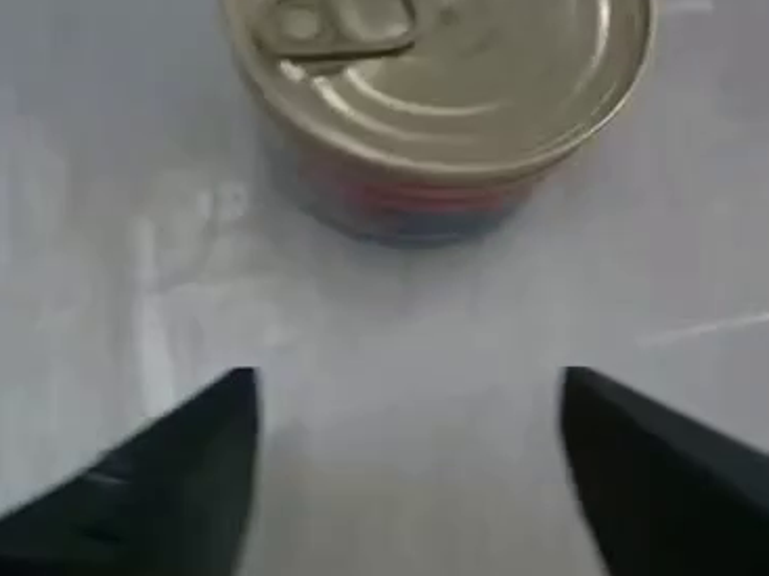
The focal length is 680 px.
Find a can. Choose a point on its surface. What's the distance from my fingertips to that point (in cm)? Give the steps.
Where the fingertips would meet: at (425, 405), depth ≈ 10.9 cm
Can: at (441, 32), depth ≈ 12.6 cm
Ahead = object depth − fingertip depth = 12.6 − 10.9 = 1.7 cm
Right of the fingertips ≈ 0.5 cm
Down from the fingertips ≈ -6.6 cm
Total distance = √(ahead² + right² + down²) = √(1.7² + 0.5² + (-6.6)²) = 6.8 cm
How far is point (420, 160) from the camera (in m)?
0.12
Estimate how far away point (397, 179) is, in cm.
12.2
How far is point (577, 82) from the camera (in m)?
0.12
